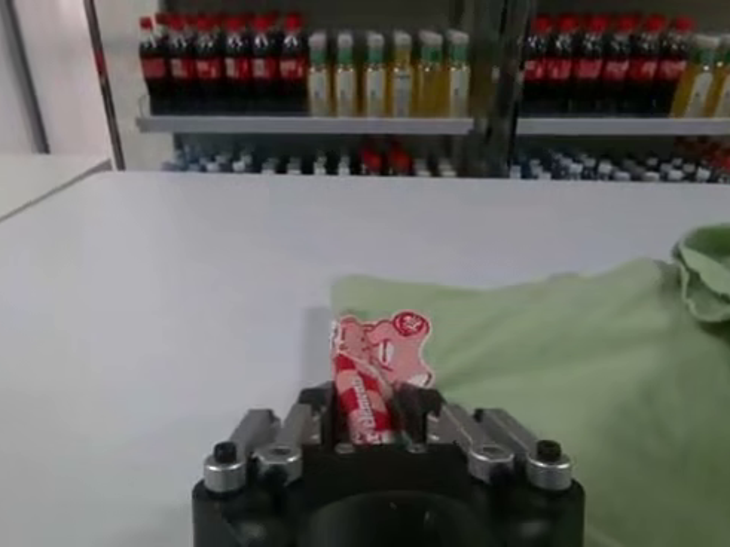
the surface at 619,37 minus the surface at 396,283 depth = 3.0 ft
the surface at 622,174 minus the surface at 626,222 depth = 3.1 ft
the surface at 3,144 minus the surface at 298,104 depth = 1.8 ft
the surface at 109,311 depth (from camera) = 0.9 ft
